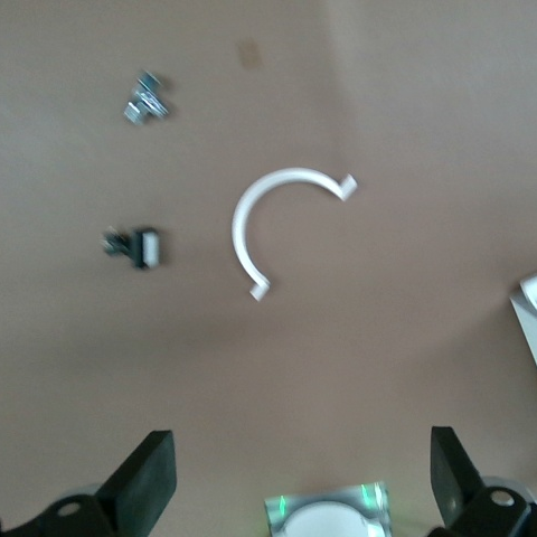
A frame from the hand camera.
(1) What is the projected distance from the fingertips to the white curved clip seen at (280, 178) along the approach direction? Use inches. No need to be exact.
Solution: I'd say 15 in.
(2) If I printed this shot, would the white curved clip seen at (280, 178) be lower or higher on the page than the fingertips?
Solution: In the shot, the white curved clip seen at (280, 178) appears higher than the fingertips.
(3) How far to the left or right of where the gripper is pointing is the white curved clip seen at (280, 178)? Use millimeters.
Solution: Something like 56 mm left.
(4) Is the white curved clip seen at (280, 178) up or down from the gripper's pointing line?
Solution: You'd move up.
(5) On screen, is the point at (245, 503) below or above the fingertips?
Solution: The point at (245, 503) appears below the fingertips in the image.
